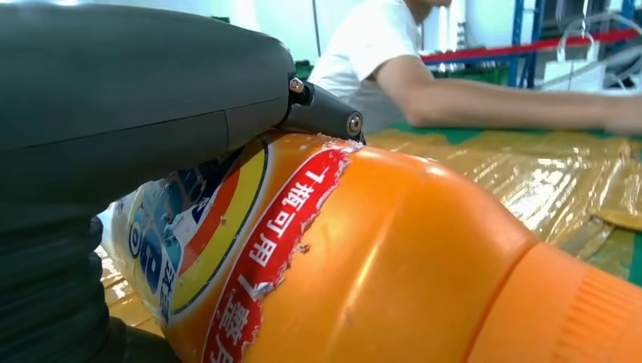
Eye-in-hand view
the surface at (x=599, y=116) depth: 34.2 cm.
